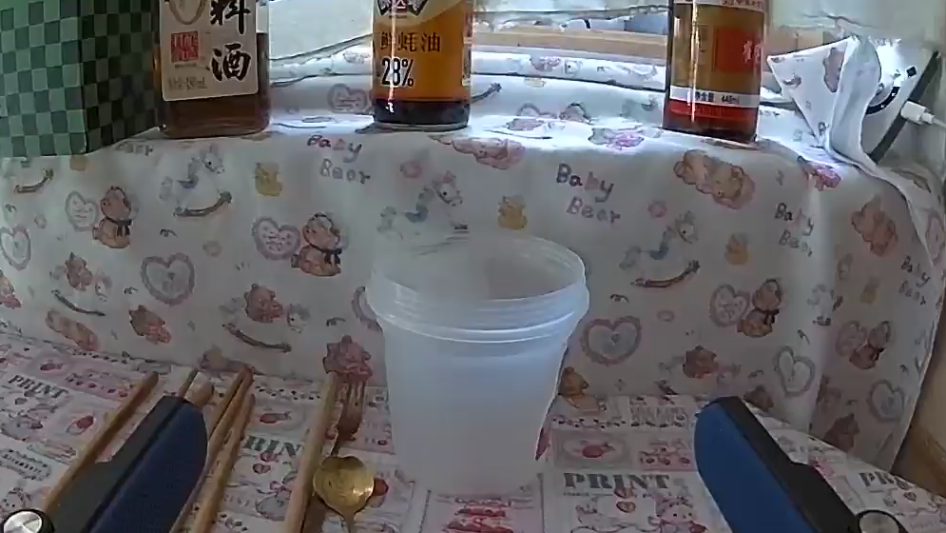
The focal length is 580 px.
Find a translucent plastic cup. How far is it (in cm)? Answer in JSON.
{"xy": [476, 313], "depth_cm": 21.6}
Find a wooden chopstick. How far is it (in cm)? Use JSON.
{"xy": [301, 494], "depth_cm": 23.9}
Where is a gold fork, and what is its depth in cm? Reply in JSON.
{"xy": [355, 395], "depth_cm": 32.7}
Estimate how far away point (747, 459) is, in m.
0.082
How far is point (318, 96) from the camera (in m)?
0.399
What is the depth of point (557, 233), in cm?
30.6
